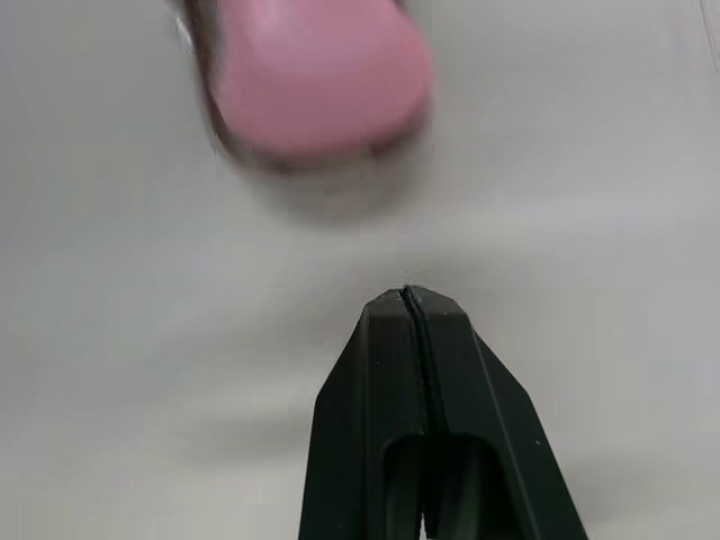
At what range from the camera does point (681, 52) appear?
0.158m

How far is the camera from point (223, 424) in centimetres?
11.1

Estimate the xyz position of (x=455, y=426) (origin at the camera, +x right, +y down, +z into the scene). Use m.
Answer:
(0.012, 0.020, 0.057)

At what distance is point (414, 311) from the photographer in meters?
0.077

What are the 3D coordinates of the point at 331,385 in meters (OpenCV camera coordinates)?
(-0.005, 0.018, 0.068)

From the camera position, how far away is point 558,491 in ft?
0.182

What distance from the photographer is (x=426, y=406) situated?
0.199 feet

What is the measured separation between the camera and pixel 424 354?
0.218ft

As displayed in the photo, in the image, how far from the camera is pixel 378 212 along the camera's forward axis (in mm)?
134

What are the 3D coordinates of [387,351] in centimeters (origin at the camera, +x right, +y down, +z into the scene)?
(0.4, 1.2, 6.7)

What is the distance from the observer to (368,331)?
72 millimetres

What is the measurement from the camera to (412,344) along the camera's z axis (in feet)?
0.227
